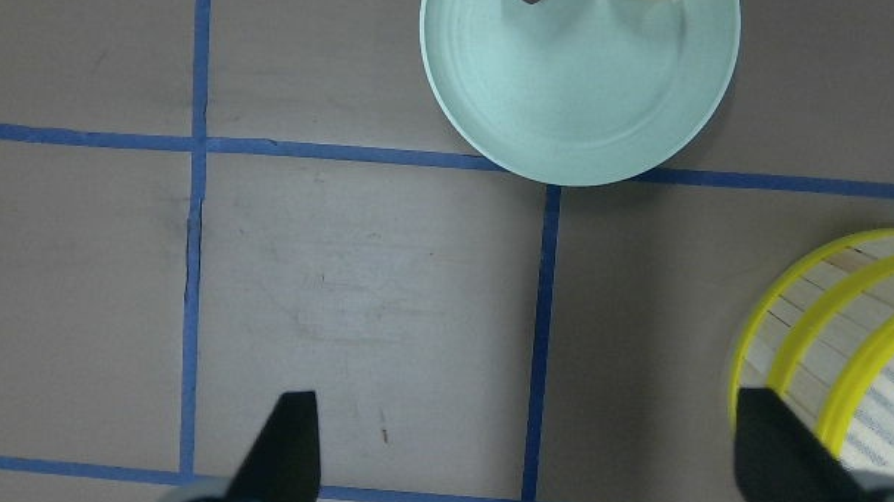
the plate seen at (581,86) alignment move from the tool axis	Right 0.061 metres; up 0.076 metres
axial distance tip to the plate	0.300 metres
